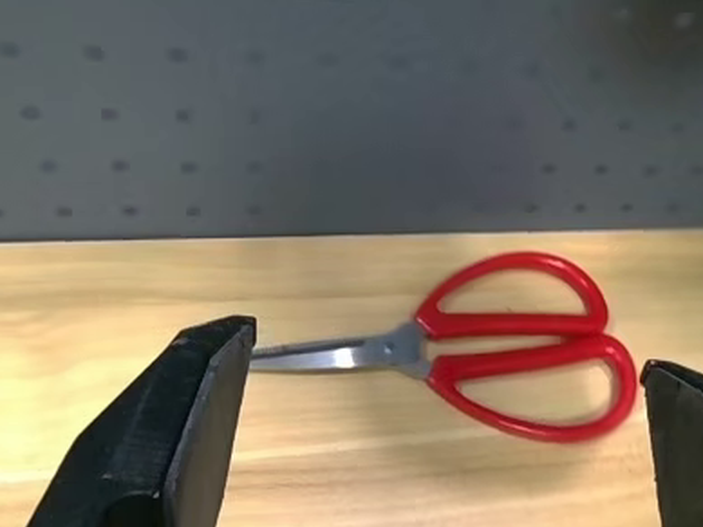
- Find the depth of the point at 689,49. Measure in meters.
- Close to 0.260 meters.
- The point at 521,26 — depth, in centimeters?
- 24.4 centimeters from the camera.
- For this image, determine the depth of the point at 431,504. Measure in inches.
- Approximately 9.4 inches.
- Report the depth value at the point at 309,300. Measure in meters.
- Its depth is about 0.293 meters.
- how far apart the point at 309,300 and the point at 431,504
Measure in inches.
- I get 3.8 inches.
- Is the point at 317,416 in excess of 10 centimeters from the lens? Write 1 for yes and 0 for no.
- 1
